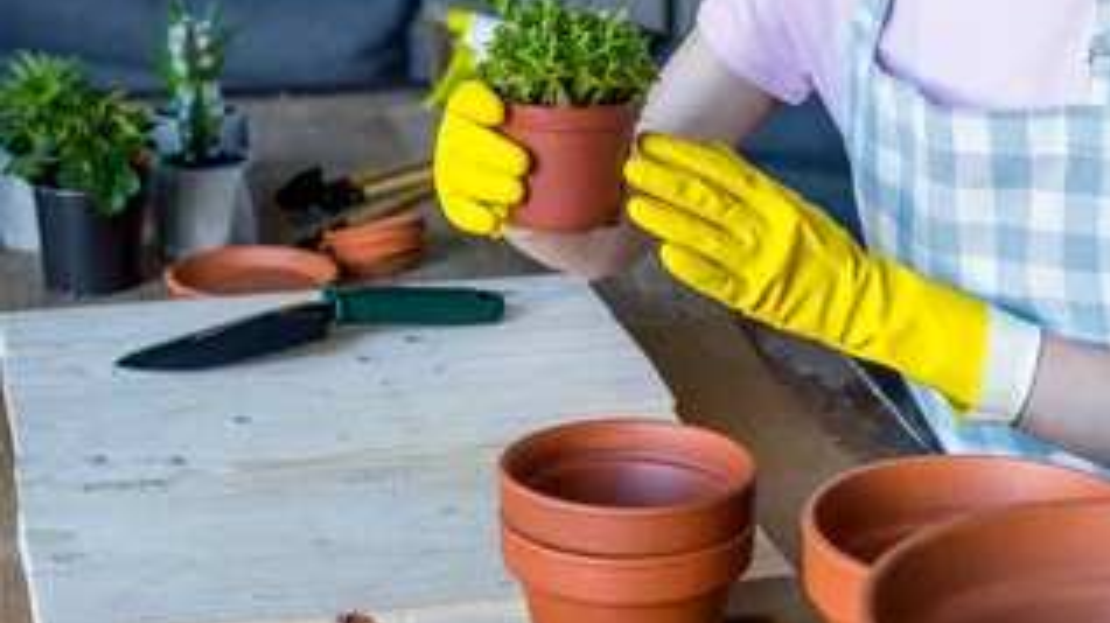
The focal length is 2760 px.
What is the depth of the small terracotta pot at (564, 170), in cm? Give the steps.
Edges: (504, 125), (636, 125)
Physical size parallel to the image plane ≈ 7.3 cm
Size in the image = 636 − 504 = 132 px
Depth = focal length × physical size ÷ size in the image = 2760 × 7.3 ÷ 132 = 152.6 cm
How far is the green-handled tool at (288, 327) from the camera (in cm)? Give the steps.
Edges: (117, 359), (501, 298)
Physical size parallel to the image plane ≈ 23.7 cm
Size in the image = √((501 − 117)² + (359 − 298)²) = 389 px
Depth = focal length × physical size ÷ size in the image = 2760 × 23.7 ÷ 389 = 168.2 cm
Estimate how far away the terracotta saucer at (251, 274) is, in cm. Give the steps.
Edges: (164, 275), (338, 268)
Physical size parallel to the image plane ≈ 11.7 cm
Size in the image = √((338 − 164)² + (275 − 268)²) = 174 px
Depth = focal length × physical size ÷ size in the image = 2760 × 11.7 ÷ 174 = 185.6 cm
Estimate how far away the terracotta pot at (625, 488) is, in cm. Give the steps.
Edges: (498, 488), (755, 488)
Physical size parallel to the image plane ≈ 11.2 cm
Size in the image = 755 − 498 = 257 px
Depth = focal length × physical size ÷ size in the image = 2760 × 11.2 ÷ 257 = 120.3 cm
